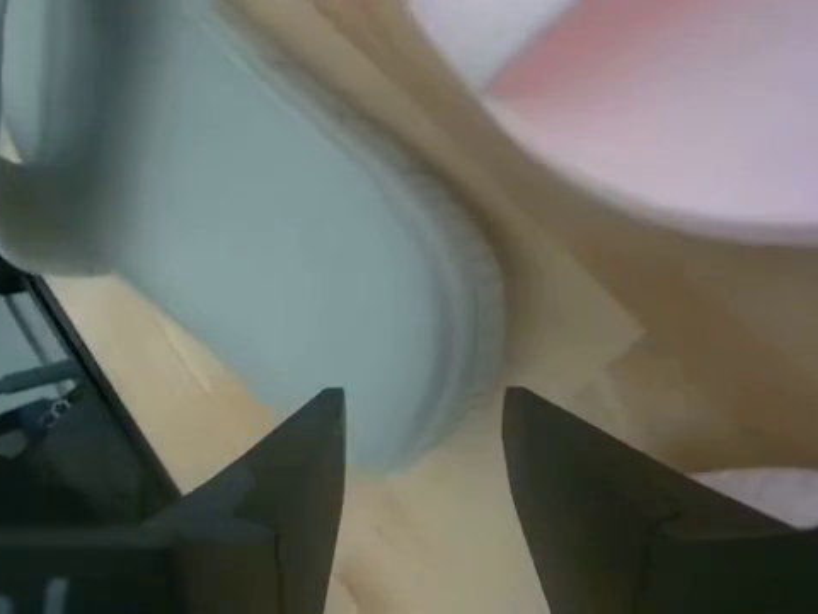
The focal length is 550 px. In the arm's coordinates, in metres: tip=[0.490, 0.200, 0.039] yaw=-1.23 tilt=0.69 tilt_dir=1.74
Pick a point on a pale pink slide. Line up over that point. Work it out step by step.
Pale pink slide: pixel (730, 111)
Spot straight below the gripper: (499, 367)
Offset right in the image ≈ 0.040 m
Offset up in the image ≈ 0.054 m
Image right, in the arm's axes = (cos(yaw), sin(yaw)) = (cos(-1.23), sin(-1.23)) = (0.334, -0.942)
Image up, in the arm's axes = (-sin(yaw), cos(yaw)) = (0.942, 0.334)
Move = offset right × image right + offset up × image up = 0.040 × (0.334, -0.942) + 0.054 × (0.942, 0.334) = (0.064, -0.020) m
Goal = tip + move = (0.490, 0.200) + (0.064, -0.020) = (0.554, 0.180) m
Distance to move = √(0.064² + (-0.020)²) = 0.067 m
Lined up already (within 0.02 m)? 0.067 ≥ 0.02, so no
